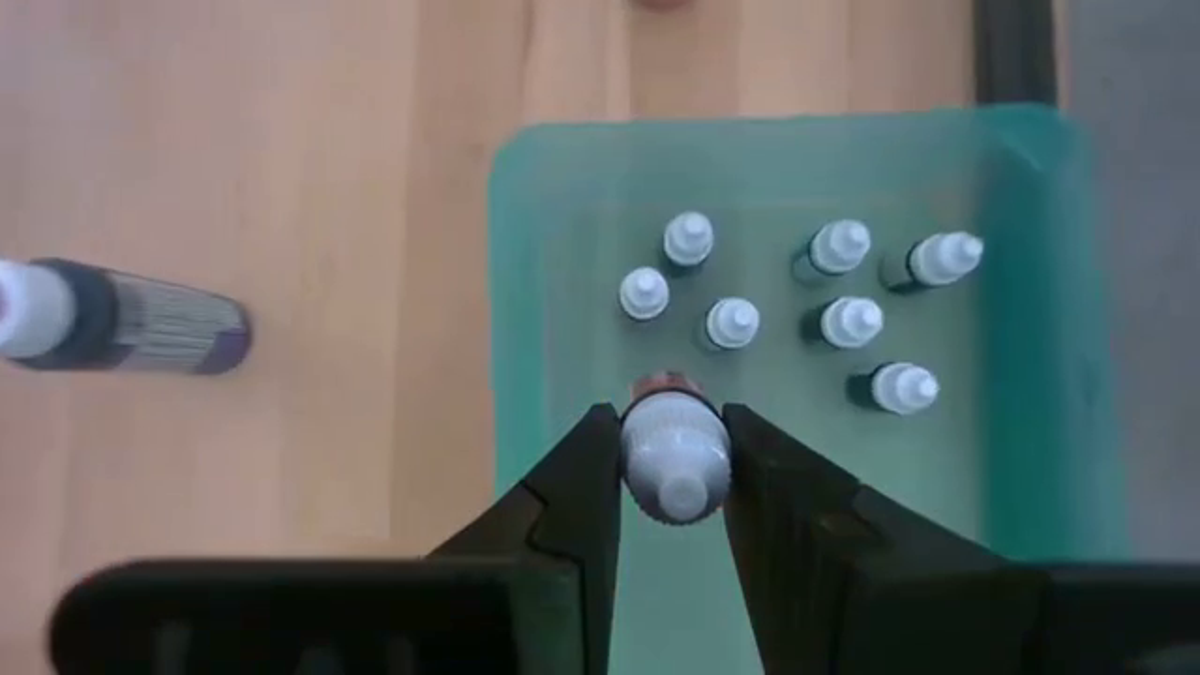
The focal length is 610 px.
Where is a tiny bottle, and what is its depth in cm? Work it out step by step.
Pixel: (835, 252)
Edge pixels: (815, 237), (850, 271)
Apparent size = sqrt((850 - 815)^2 + (271 - 237)^2) = 49 px
True size ≈ 1.7 cm
Distance from the camera = focal length * true size / apparent size = 610 * 1.7 / 49 = 21.2 cm
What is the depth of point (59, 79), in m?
0.27
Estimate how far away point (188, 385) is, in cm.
25.6
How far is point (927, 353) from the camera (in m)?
0.24
